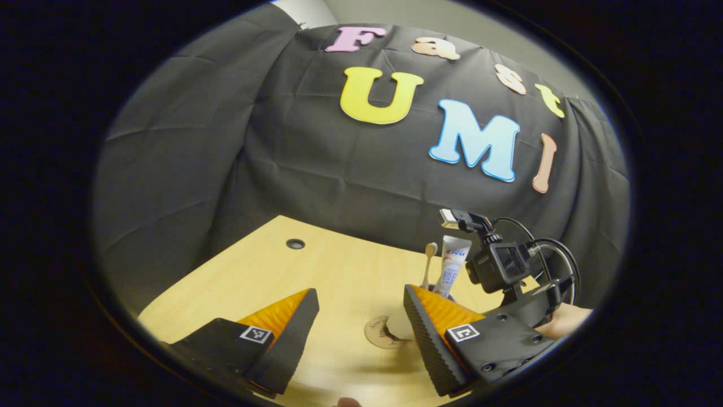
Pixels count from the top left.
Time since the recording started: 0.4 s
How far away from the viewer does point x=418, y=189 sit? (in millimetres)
743
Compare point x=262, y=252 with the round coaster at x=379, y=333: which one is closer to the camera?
round coaster at x=379, y=333
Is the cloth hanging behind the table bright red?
No, it's black.
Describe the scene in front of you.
A light wooden table stands in front of a black cloth backdrop with colourful letters on it. Two gripper fingers with orange and black parts reach in over the table, where a toothbrush, a toothpaste tube and a round coaster can be seen. Another camera-like device with cables is on the right.
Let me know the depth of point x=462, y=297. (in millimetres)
385
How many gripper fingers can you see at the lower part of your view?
Two.
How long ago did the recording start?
0.4 s ago.
